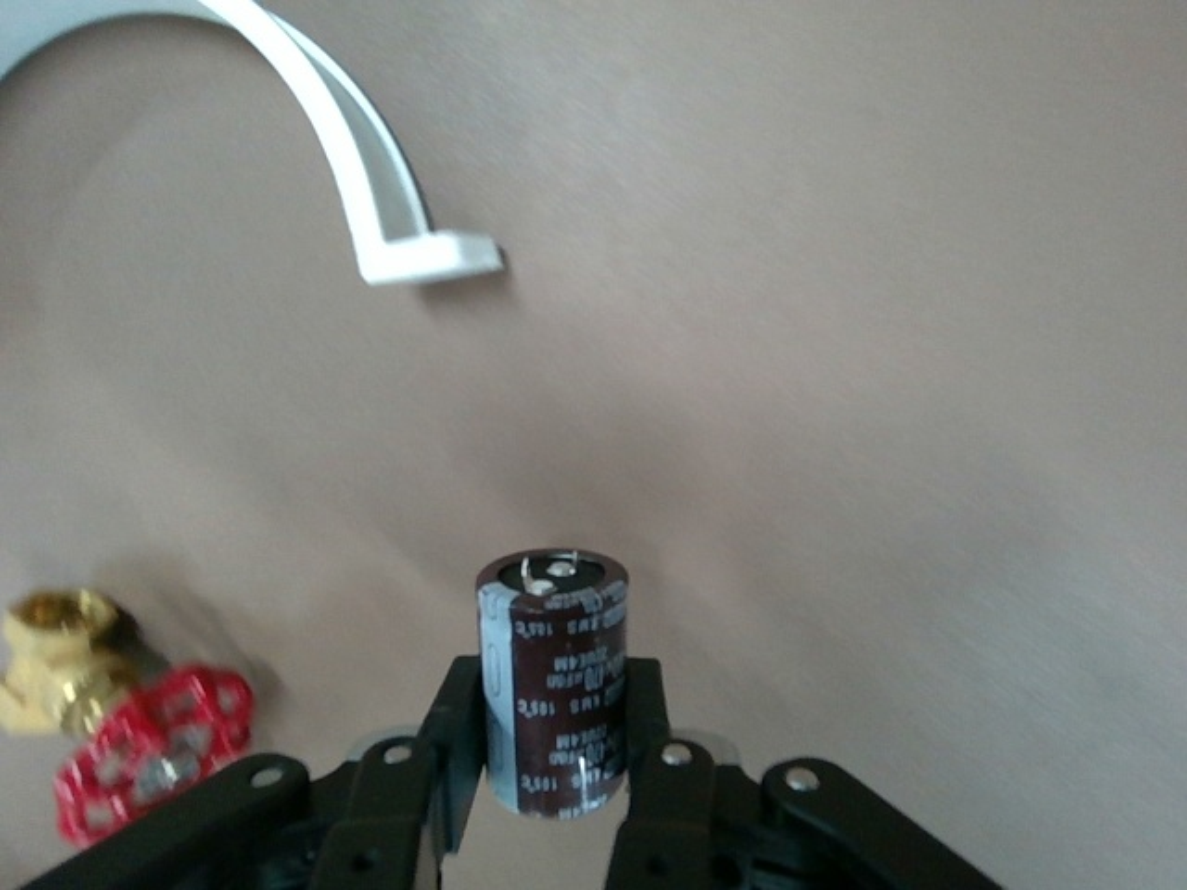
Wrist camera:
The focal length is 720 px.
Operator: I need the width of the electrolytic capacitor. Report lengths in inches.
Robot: 1.1 inches
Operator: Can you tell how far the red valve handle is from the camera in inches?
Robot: 7.2 inches
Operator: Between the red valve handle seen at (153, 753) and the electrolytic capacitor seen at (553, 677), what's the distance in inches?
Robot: 4.8 inches
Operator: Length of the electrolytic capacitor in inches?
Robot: 2.0 inches
